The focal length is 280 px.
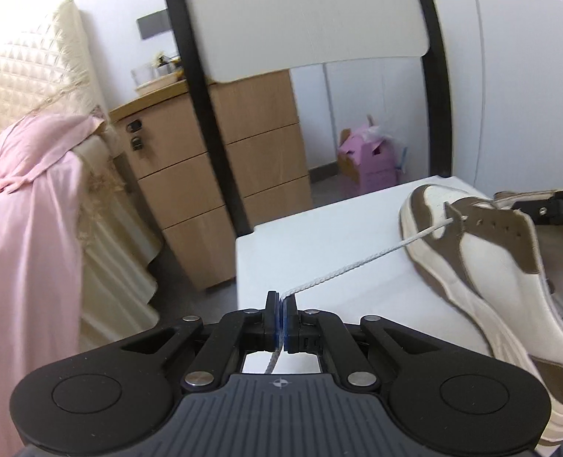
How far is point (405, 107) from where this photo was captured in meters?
0.68

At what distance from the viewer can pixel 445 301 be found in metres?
0.21

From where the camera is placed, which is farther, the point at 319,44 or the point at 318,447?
the point at 319,44

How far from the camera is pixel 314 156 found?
1.21m

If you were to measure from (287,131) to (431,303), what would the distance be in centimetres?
52.6

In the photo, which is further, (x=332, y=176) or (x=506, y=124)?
(x=332, y=176)

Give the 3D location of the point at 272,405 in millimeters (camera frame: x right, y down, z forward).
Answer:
(-2, 37, 49)

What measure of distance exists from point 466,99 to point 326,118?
71.3cm

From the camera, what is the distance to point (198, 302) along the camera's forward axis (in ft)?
2.63

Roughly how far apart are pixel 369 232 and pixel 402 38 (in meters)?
0.26

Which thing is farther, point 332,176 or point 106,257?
point 332,176

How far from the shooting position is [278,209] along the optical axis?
736 mm

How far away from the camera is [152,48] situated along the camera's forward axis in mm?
734

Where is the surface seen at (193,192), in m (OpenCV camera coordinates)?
(-0.207, -0.086, 0.629)

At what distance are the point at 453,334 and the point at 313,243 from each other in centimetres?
18.0

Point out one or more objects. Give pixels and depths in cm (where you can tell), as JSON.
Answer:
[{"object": "white lace", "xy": [358, 264]}, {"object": "white chair seat", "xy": [321, 244], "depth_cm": 30.9}, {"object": "pink box", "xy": [369, 160], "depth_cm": 78.2}, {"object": "brown-and-white sneaker", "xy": [479, 266]}]

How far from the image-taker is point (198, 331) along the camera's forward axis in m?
0.09

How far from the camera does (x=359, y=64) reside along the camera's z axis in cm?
78.1
